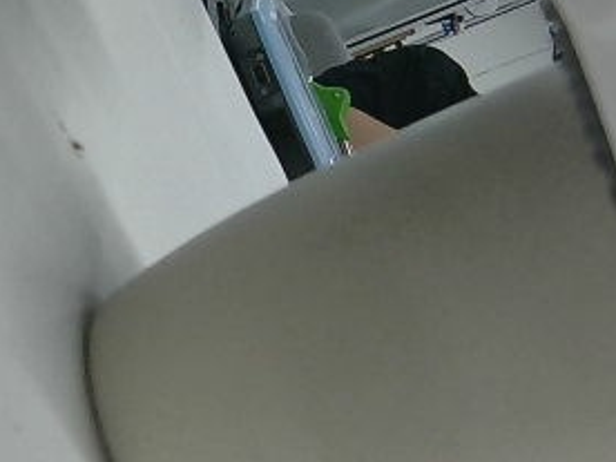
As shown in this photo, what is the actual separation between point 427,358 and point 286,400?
26 mm

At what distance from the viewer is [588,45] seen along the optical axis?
0.085 metres

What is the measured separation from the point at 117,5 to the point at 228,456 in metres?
0.199

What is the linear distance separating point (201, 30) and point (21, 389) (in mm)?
355

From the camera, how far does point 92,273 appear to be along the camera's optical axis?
0.222 meters

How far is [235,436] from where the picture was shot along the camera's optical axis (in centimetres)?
18.5

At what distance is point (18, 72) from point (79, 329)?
0.060 m

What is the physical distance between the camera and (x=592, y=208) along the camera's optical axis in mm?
166

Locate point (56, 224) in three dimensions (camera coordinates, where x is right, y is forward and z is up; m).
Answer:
(-0.052, 0.212, 0.001)

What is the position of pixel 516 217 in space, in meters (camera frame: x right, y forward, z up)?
(0.033, 0.169, 0.002)

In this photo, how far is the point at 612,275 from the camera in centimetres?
16.4

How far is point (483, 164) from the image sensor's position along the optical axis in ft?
0.573

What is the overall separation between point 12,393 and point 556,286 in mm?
88

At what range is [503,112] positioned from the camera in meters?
0.181

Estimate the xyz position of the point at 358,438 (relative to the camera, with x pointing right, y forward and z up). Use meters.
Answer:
(0.008, 0.179, -0.035)

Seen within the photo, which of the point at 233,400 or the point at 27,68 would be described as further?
the point at 27,68

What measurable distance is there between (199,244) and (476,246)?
0.191ft

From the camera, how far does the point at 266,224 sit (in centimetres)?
19.3

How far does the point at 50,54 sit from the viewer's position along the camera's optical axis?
9.76 inches
